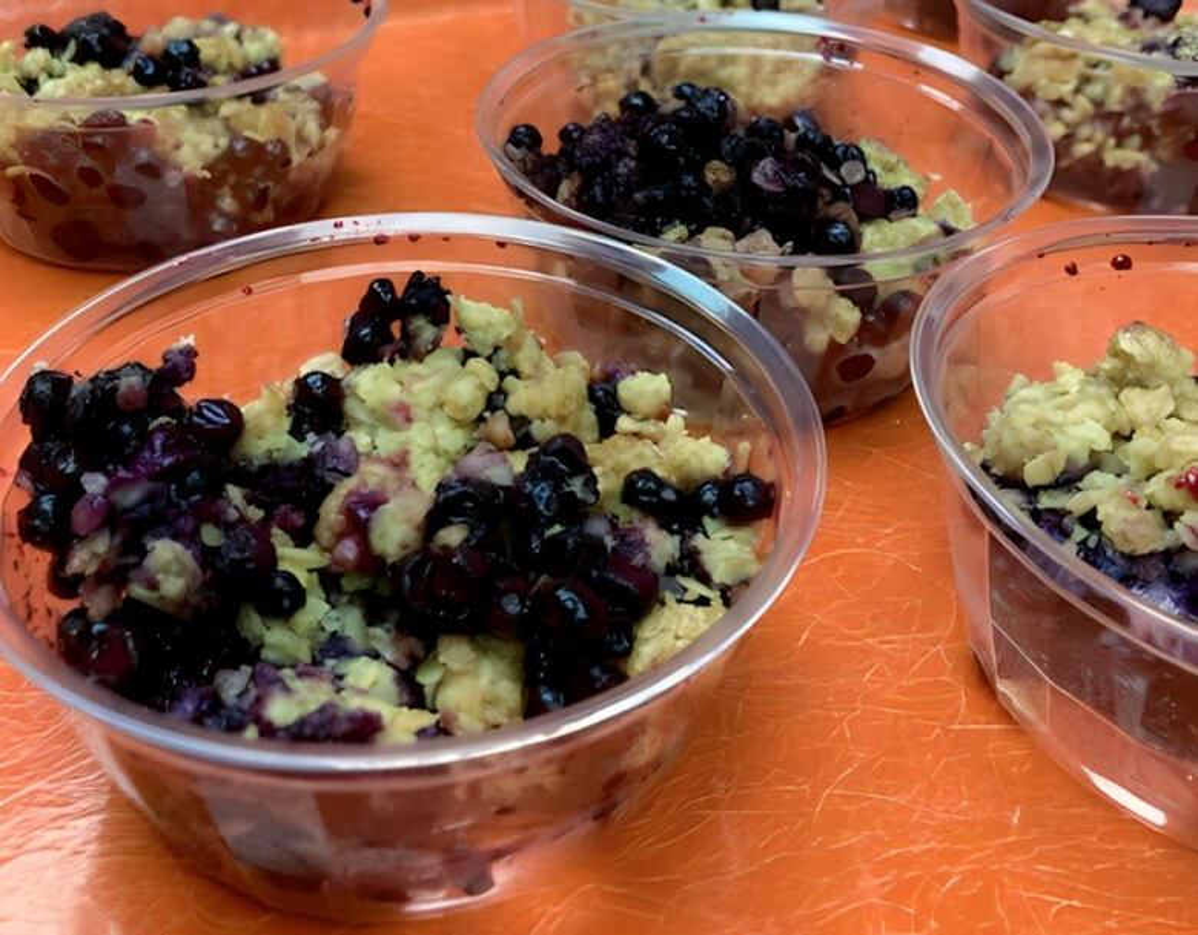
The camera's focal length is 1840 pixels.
Weighing the clear plastic bowl at pixel (847, 109) against the dessert portion at pixel (386, 525) for camera distance, the nearer is the dessert portion.
A ruler laid along the clear plastic bowl at pixel (847, 109) would read about 4 inches.
Tip to tip, the cup lip at pixel (770, 25) measures about 4 inches.
From one end to the other, the dessert portion at pixel (386, 525) is roughly 4 inches.
